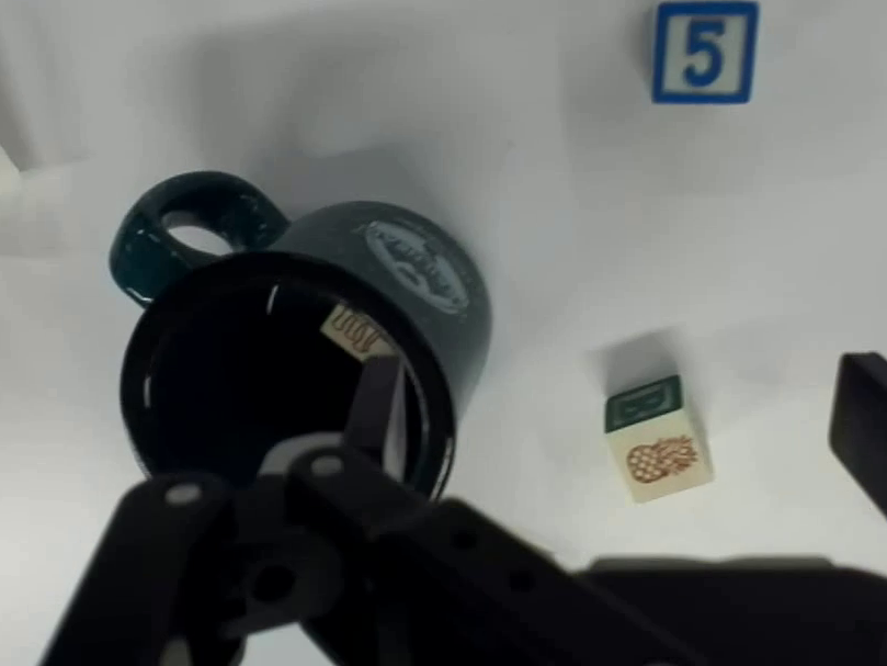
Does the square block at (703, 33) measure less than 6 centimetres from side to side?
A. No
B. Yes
B
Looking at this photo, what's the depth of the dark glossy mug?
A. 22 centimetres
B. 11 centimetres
A
